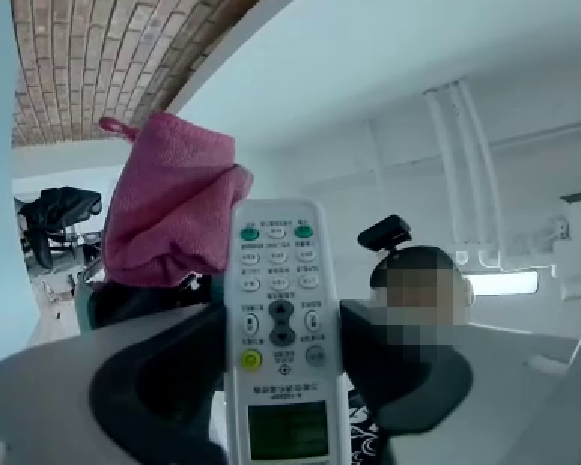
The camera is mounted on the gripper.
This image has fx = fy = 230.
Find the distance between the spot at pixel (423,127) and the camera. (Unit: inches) About 66.7 inches.
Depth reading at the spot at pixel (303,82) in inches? About 36.1 inches.
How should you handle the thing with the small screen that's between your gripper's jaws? Grip it gently by its sides, without pressing the buttons or squeezing the screen.
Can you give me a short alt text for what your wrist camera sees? Gripper holding a remote control near a pink cloth
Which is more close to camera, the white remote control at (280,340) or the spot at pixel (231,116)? The white remote control at (280,340).
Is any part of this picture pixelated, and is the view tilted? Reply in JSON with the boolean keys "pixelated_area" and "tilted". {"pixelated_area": true, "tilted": true}
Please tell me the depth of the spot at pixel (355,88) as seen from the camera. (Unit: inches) About 43.5 inches.
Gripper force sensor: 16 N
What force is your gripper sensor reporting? 16 N
